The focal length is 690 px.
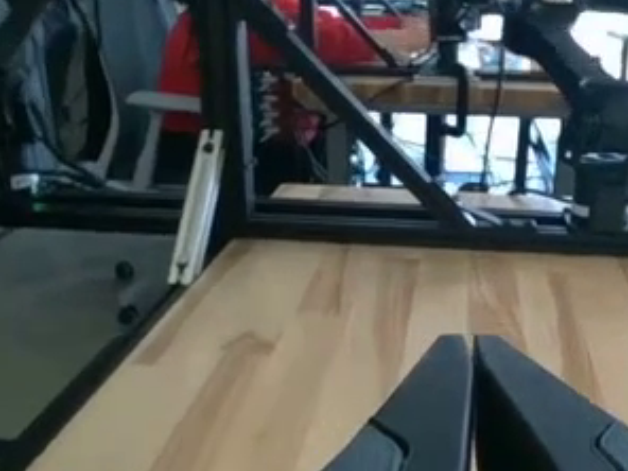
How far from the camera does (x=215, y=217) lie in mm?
663

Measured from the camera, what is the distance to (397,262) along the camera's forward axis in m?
0.614

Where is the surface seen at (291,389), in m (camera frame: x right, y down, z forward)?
(-0.012, 0.096, 0.435)

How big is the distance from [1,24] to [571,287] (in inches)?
21.90

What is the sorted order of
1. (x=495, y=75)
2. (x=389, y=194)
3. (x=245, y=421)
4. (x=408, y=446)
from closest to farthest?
(x=408, y=446) < (x=245, y=421) < (x=389, y=194) < (x=495, y=75)

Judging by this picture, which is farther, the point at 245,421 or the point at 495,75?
the point at 495,75

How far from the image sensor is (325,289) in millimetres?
568

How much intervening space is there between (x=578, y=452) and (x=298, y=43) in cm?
58.2

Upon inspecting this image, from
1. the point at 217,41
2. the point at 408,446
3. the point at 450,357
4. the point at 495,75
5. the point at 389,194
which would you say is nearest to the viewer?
the point at 408,446

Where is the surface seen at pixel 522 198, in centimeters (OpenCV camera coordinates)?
(22.6, -4.1, 72.2)

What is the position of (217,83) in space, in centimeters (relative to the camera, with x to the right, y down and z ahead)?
(-8.2, -13.3, 62.7)

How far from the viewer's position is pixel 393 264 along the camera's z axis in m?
0.609

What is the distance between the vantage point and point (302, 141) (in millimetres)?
1781

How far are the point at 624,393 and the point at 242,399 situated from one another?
23.8 cm

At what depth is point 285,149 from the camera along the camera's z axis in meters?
1.764

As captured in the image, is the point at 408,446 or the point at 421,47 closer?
the point at 408,446

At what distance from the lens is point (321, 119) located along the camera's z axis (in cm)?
176.4

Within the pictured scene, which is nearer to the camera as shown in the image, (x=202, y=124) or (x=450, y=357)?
(x=450, y=357)

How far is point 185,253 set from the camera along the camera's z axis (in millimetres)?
602

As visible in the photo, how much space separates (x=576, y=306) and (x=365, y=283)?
6.76 inches

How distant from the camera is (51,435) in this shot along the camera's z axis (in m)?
0.402

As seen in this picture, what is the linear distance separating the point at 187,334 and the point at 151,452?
0.132m

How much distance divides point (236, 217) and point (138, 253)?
0.101 meters
